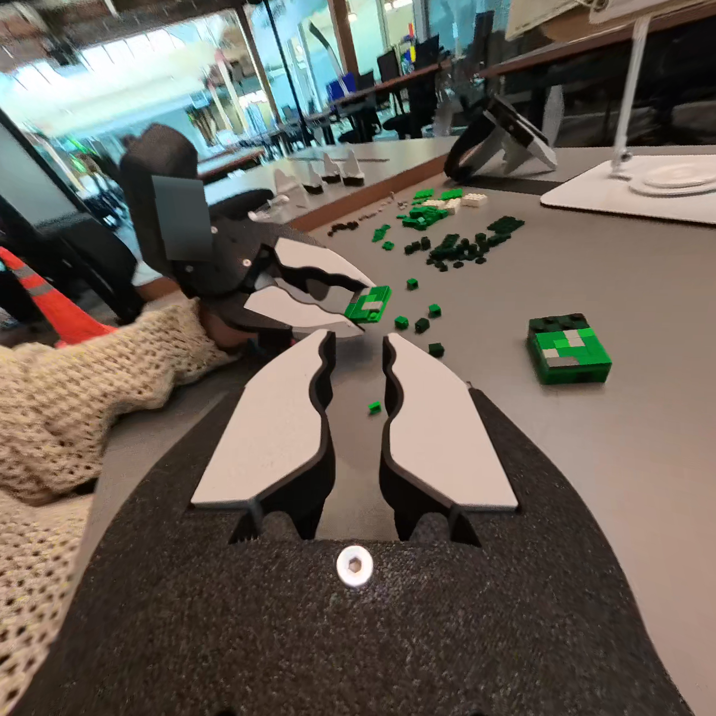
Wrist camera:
the depth at point 713,533 (inches)? Answer in JSON. Answer: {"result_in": 4.8}
Depth comparison between point 714,542 and point 260,37: which is farther? Answer in JSON. Answer: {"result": "point 260,37"}
Give the range difference of point 341,132 relative to point 514,82. (in inches) Answer in JSON. Answer: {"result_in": 111.0}
camera-to-point 706,470 minus camera-to-point 706,711 (inches)? Answer in JSON. Answer: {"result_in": 1.8}
